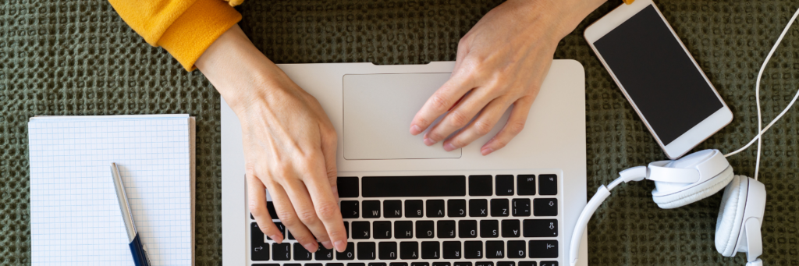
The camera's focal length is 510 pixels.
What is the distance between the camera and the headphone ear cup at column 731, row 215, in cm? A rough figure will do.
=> 45
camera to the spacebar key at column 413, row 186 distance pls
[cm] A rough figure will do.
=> 45
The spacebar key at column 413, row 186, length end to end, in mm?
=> 93
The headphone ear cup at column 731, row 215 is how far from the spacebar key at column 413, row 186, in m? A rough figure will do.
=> 0.28
